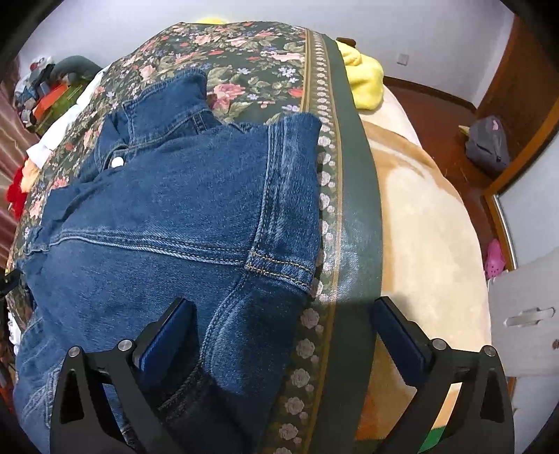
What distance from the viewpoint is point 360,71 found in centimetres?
25.4

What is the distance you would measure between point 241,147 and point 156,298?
0.113m

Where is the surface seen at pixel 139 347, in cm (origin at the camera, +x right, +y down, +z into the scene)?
(-5.4, 4.3, 6.0)

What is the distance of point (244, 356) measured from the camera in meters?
0.090

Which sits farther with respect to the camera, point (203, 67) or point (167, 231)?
point (203, 67)

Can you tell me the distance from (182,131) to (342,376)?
247 millimetres

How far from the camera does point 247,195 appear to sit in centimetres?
12.0

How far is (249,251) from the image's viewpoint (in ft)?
0.359

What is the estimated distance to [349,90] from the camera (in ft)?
0.744

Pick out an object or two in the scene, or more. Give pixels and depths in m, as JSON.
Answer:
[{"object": "denim jacket", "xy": [174, 217], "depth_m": 0.123}]

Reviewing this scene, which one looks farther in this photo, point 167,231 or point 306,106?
point 306,106

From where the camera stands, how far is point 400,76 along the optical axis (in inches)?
43.44

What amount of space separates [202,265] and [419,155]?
0.846 ft

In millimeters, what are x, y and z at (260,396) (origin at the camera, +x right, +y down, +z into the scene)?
(-11, 82, 86)

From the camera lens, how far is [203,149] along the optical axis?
0.149 metres

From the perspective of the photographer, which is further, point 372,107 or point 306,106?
point 372,107

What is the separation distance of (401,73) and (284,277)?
1.827 meters

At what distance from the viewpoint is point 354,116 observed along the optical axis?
0.191 meters
